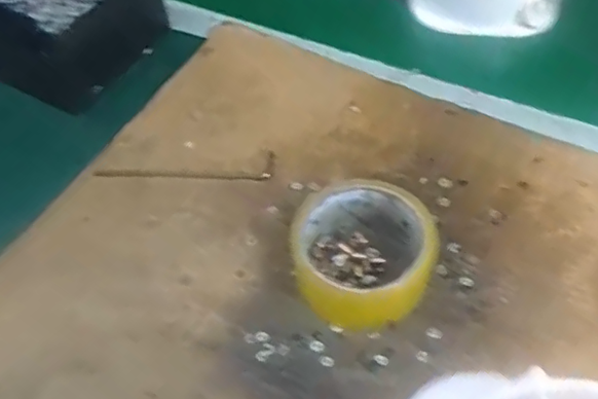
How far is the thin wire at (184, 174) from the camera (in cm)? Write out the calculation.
Edge pixels: (95, 176), (276, 155)
True size ≈ 14.3 cm
Size in pixels = √((276 - 95)² + (176 - 155)²) = 182 px
Focal length ≈ 590 px
Depth = focal length · true size / size in pixels = 590 · 14.3 / 182 = 46.4 cm
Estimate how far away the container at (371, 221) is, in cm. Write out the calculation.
Edge pixels: (288, 244), (440, 244)
True size ≈ 10.1 cm
Size in pixels = 440 - 288 = 152 px
Depth = focal length · true size / size in pixels = 590 · 10.1 / 152 = 39.2 cm
